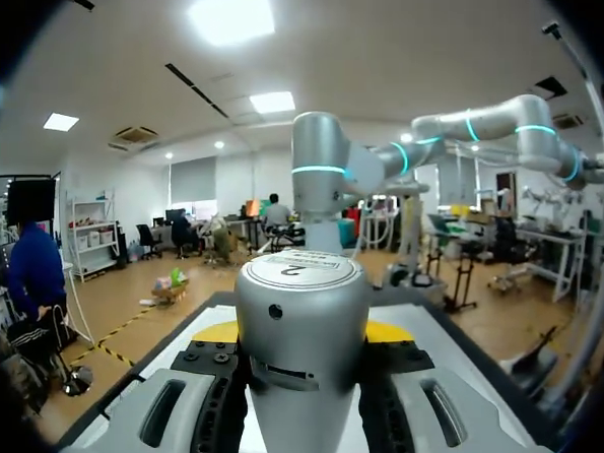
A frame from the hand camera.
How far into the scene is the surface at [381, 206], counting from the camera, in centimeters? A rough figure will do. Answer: 456
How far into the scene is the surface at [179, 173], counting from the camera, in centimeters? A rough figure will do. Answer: 487
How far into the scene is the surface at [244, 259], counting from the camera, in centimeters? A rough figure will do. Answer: 406
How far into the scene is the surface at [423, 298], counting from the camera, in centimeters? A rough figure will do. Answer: 54
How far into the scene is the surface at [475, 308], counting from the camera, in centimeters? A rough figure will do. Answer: 154
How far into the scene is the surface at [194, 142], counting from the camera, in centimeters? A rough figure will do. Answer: 388
